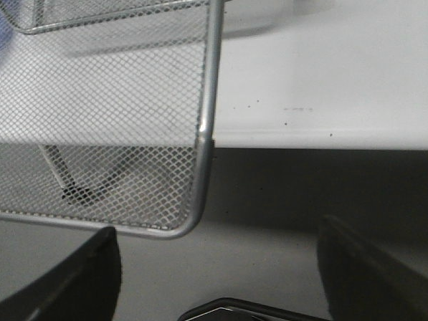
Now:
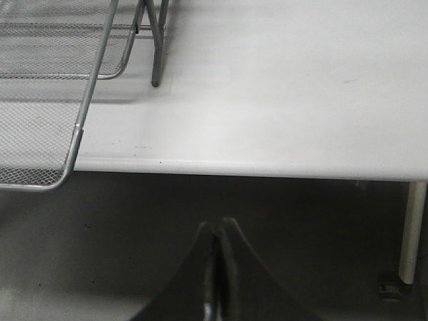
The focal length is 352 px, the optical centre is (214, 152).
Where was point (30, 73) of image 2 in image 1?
[123, 7]
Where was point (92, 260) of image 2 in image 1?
[222, 191]
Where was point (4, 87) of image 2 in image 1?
[96, 33]
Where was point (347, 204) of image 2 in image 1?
out of view
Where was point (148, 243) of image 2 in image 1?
[279, 173]
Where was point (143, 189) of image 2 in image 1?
hidden
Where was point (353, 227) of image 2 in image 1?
out of view
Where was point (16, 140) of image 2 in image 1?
[122, 109]
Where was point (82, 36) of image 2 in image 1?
out of view
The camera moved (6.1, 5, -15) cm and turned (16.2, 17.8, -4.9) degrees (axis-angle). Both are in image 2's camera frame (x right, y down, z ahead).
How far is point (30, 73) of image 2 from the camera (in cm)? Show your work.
In image 1: (123, 7)
Lens distortion: small
Corrected for the turn = (123, 7) rotated by (-16.2, -17.8, 4.9) degrees = (15, 91)
Shift in y = 91 − 73 = 18 px
Pixels from centre = 91 − 152 = -61 px
Depth = (focal length × move down − pixels from centre × move ahead) / shift = (352 × 5 − (-61) × (-15)) / 18 = (1760 − 915) / 18 = 845 / 18 = 46.9 cm
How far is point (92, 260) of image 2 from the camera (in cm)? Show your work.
In image 1: (222, 191)
Lens distortion: small
Corrected for the turn = (222, 191) rotated by (-16.2, -17.8, 4.9) degrees = (97, 299)
Shift in y = 299 − 260 = 39 px
Pixels from centre = 299 − 152 = 147 px
Depth = (focal length × move down − pixels from centre × move ahead) / shift = (352 × 5 − 147 × (-15)) / 39 = (1760 − (-2205)) / 39 = 3965 / 39 = 101.7 cm
